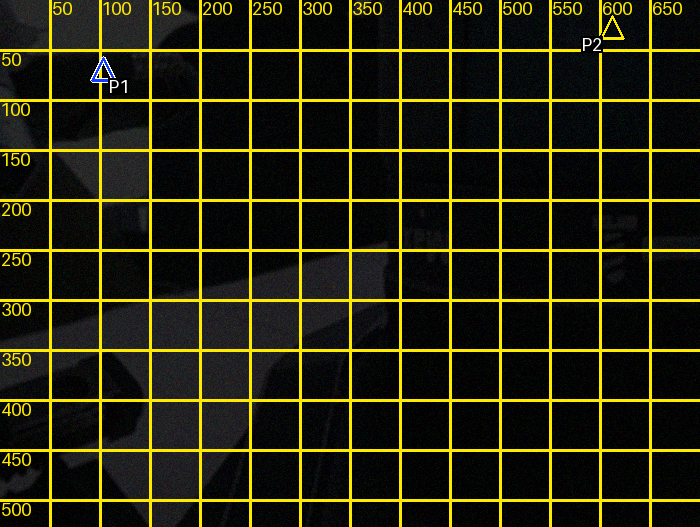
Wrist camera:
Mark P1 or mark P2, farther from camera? mark P1
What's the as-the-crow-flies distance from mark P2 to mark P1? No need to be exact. 92 mm
